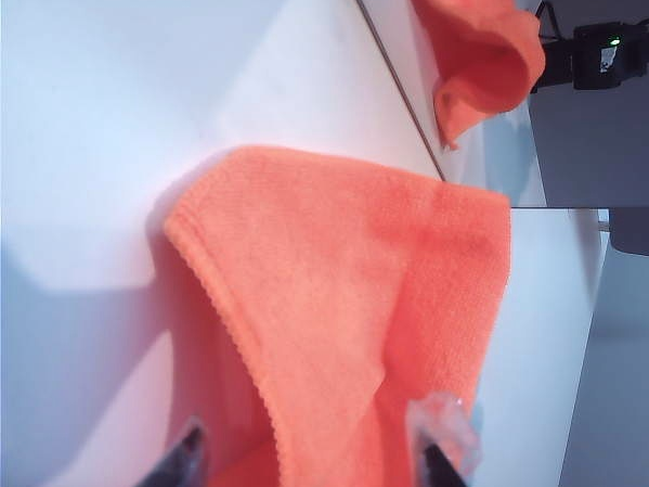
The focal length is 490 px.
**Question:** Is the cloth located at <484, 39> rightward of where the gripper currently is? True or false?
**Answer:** True

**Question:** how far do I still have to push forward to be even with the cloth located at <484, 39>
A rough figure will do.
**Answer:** 10 inches

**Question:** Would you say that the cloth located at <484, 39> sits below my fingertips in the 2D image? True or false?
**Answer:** False

